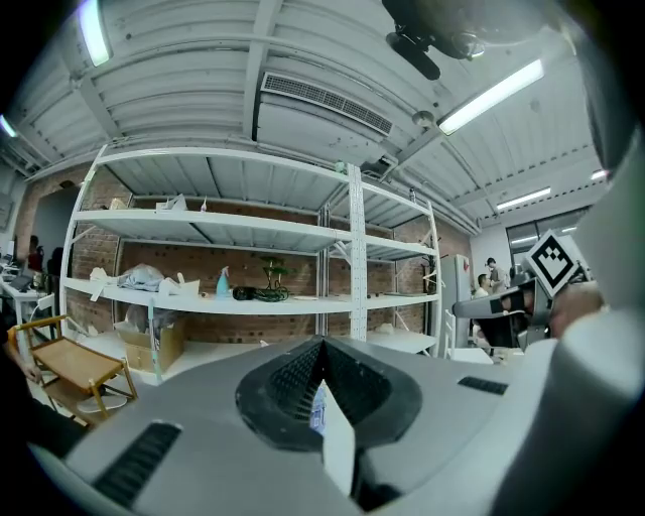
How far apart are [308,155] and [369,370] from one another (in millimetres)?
1942

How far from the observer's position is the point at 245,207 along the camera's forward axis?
1313 mm

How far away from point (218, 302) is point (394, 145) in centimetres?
251.6

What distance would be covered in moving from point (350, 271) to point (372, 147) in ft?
4.611

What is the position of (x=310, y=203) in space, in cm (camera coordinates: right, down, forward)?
(-9.5, -54.4, 137.6)

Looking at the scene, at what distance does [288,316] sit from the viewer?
1356 mm

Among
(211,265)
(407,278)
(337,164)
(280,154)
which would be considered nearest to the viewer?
(337,164)

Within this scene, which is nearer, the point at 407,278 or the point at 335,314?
the point at 335,314

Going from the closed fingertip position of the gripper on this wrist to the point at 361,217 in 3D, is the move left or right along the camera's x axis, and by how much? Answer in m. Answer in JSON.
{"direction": "right", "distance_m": 0.259}

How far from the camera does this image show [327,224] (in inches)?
60.83

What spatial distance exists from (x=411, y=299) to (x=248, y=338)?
1.402m

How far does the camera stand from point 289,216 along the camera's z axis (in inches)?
57.74

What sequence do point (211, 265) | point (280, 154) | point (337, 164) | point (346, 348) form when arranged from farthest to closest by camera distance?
point (280, 154)
point (211, 265)
point (337, 164)
point (346, 348)

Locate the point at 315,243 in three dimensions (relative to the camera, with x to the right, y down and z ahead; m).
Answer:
(-0.038, -0.131, 1.125)

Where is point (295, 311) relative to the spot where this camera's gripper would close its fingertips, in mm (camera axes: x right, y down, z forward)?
(-133, 199, 618)

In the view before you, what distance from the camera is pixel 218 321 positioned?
3.658 feet

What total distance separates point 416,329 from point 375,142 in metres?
2.578

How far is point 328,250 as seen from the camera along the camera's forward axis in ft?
4.907

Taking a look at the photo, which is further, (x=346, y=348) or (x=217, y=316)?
(x=217, y=316)

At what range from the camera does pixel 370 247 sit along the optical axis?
4.093 ft

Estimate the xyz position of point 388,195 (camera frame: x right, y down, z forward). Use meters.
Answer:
(0.555, -0.545, 1.140)

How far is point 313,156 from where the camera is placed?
5.160 feet

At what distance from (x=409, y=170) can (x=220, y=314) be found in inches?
126.18

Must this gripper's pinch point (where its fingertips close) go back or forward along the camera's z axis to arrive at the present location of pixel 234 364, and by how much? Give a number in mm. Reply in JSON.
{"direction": "back", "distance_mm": 46}

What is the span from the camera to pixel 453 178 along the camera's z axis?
2059mm

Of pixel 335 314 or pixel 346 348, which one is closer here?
pixel 346 348

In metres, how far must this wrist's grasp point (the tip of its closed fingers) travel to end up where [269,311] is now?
0.652
